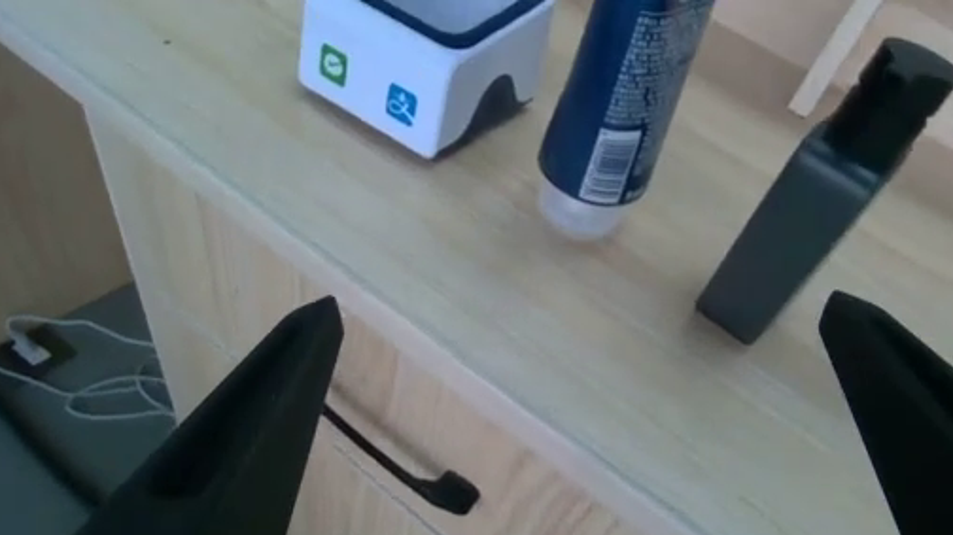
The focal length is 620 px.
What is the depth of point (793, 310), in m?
0.33
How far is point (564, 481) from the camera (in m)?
0.25
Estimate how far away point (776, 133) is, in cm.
45.0
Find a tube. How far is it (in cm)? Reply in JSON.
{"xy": [623, 104], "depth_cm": 25.5}
